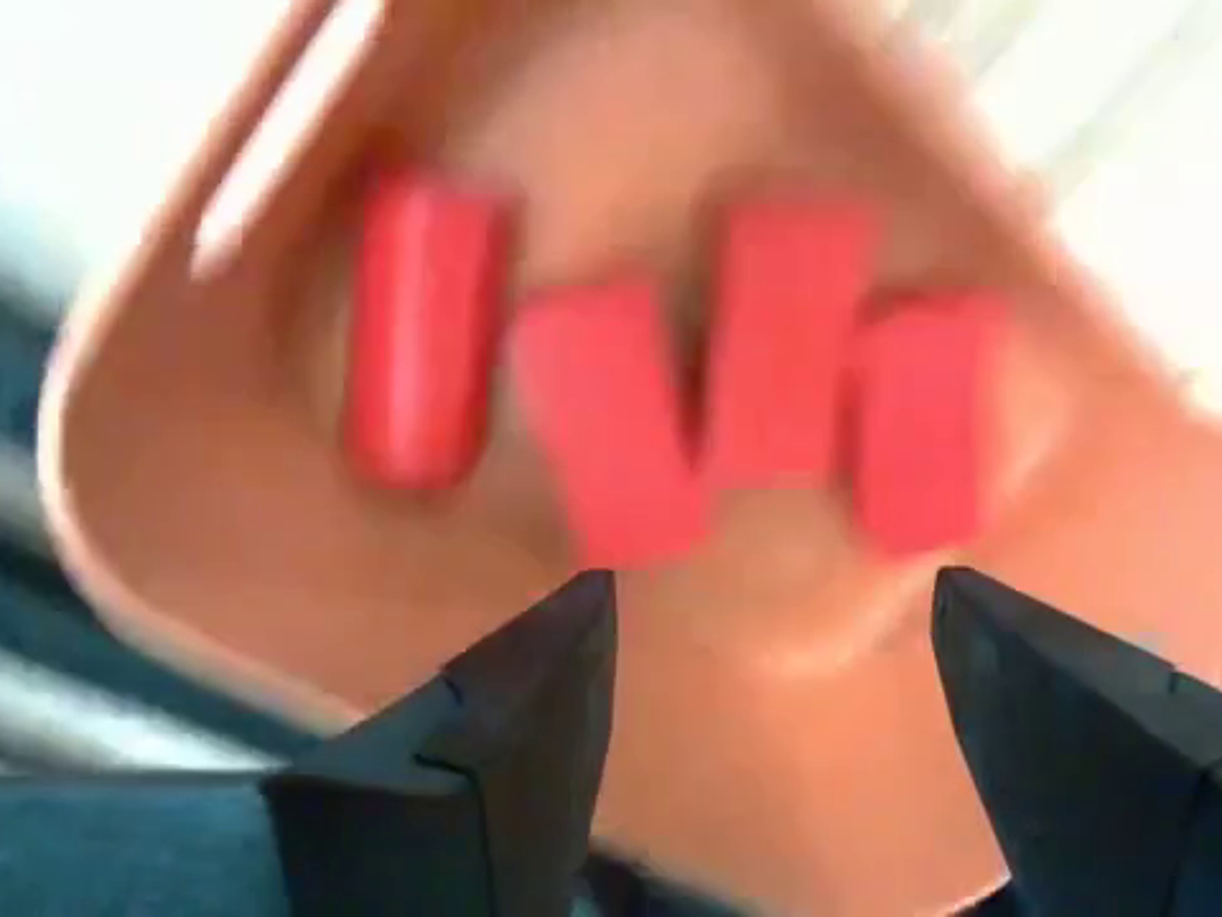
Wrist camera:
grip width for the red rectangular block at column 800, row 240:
2.9 centimeters
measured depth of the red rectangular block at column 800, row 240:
16.4 centimeters
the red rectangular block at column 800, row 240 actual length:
6.2 centimeters
